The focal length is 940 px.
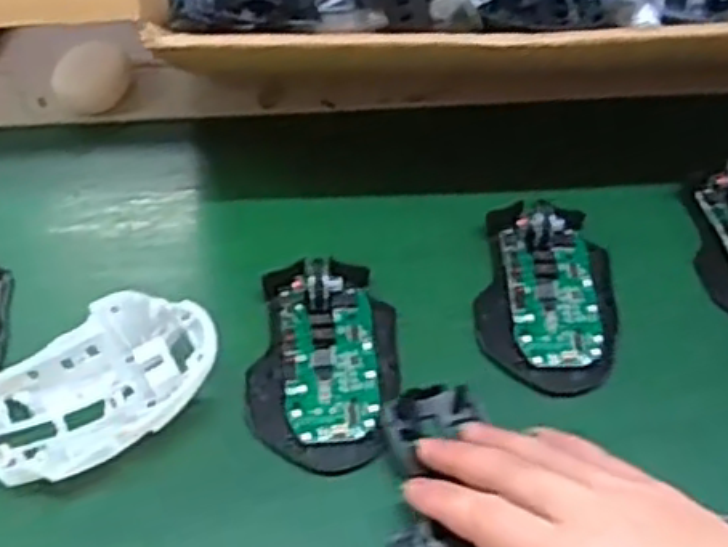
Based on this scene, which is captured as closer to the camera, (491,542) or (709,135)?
(491,542)

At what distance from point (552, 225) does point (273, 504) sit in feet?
0.677

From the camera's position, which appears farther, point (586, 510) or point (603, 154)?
point (603, 154)

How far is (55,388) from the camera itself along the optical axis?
1.504ft

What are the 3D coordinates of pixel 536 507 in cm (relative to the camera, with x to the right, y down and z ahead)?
(7.0, 9.5, 37.9)

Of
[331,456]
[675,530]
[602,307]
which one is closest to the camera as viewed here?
[675,530]

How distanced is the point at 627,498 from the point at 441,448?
0.089m

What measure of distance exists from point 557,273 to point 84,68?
0.314 m

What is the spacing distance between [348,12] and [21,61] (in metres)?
0.219

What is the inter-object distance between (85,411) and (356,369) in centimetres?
13.4

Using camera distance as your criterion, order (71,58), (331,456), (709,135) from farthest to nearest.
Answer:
(709,135)
(71,58)
(331,456)

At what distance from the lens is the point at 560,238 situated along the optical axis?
51.4 cm

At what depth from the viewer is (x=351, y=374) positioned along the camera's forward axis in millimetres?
468

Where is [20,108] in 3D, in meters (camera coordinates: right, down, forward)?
(-0.215, -0.103, 0.597)

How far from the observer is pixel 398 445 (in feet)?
1.441

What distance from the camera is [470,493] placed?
15.35 inches

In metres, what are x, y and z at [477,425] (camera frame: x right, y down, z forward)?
(0.054, 0.072, 0.444)

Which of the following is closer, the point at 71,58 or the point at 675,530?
the point at 675,530

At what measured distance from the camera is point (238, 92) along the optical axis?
60.1 centimetres

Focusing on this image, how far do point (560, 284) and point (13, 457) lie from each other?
28.4 centimetres

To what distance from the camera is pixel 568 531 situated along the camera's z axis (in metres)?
0.362

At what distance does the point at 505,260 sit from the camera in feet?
1.679

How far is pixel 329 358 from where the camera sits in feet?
1.554
